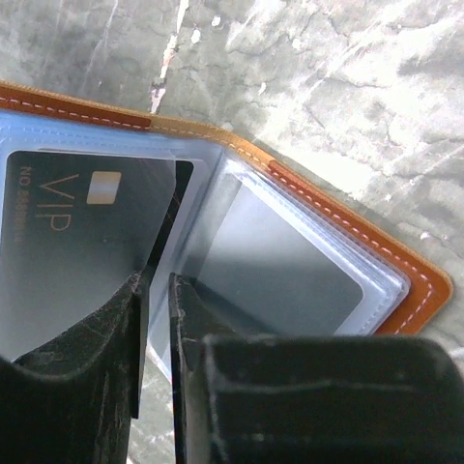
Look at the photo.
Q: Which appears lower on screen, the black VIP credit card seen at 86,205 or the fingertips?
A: The fingertips are lower in the image.
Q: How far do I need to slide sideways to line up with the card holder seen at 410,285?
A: About 64 mm right, I think.
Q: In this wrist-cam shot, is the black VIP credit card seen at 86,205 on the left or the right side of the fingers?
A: Left, no doubt.
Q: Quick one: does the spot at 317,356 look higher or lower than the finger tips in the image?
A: In the image, the spot at 317,356 appears lower than the finger tips.
